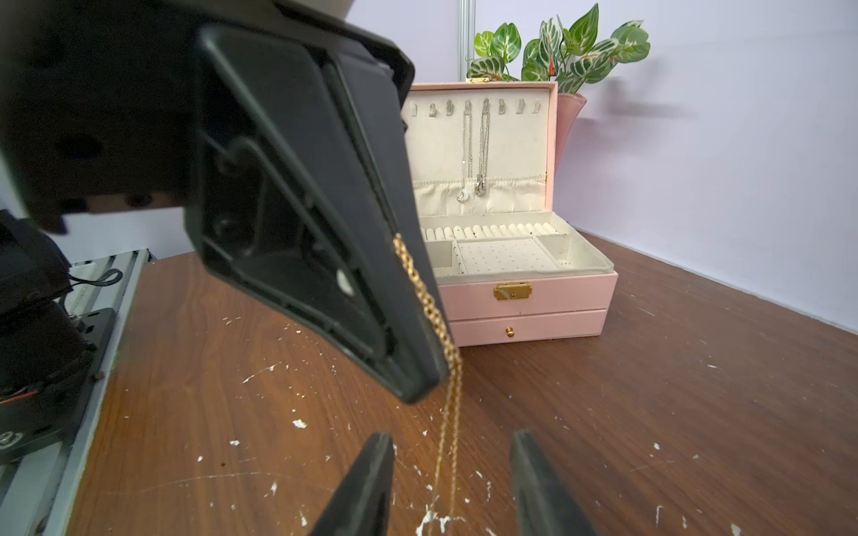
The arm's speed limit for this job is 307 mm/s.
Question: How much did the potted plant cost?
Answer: I can't tell the plant's price from a photo.

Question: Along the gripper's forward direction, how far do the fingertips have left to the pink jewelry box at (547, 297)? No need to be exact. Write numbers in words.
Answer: twenty-one centimetres

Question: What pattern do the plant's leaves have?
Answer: The green leaves have pale, whitish vein-like markings.

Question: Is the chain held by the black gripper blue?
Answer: No, it's gold-coloured.

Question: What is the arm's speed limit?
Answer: The arm's speed limit is 307 mm/s.

